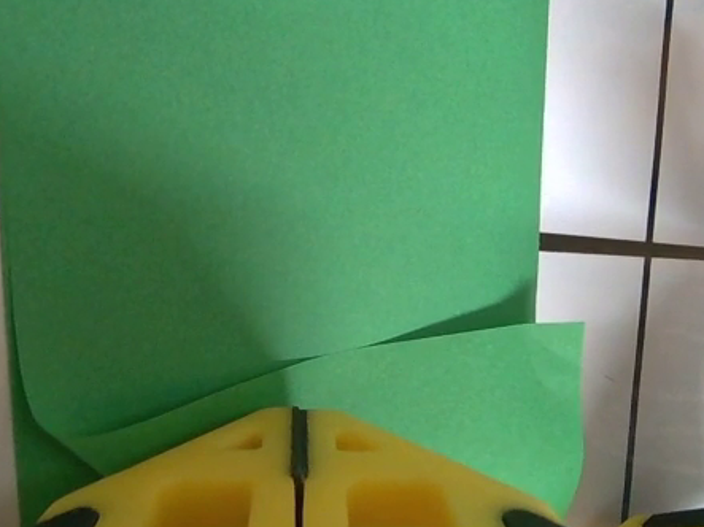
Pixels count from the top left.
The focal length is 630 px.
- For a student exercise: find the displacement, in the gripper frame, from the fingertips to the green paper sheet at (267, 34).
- left 5 mm, up 55 mm, forward 24 mm
